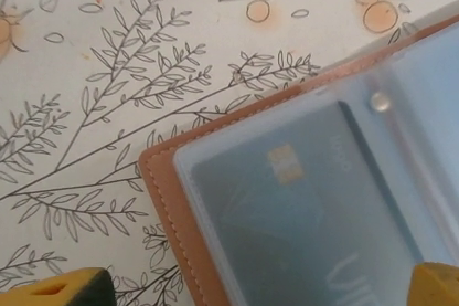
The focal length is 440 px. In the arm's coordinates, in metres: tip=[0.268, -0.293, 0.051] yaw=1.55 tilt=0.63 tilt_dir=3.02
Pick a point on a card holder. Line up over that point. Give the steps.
Card holder: pixel (301, 213)
Going straight down, the gripper lands at: (252, 266)
Offset right in the picture ~ 0.016 m
Offset up in the picture ~ 0.015 m
Picture right, in the arm's axes = (cos(yaw), sin(yaw)) = (cos(1.55), sin(1.55)) = (0.021, 1.000)
Picture up, in the arm's axes = (-sin(yaw), cos(yaw)) = (-1.000, 0.021)
Move = offset right * picture right + offset up * picture up = 0.016 * (0.021, 1.000) + 0.015 * (-1.000, 0.021) = (-0.015, 0.016) m
Target = tip + move = (0.268, -0.293) + (-0.015, 0.016) = (0.253, -0.277) m
Length of the move = sqrt((-0.015)**2 + 0.016**2) = 0.022 m
Already lined up (within 0.02 m)? 0.022 >= 0.02, so no
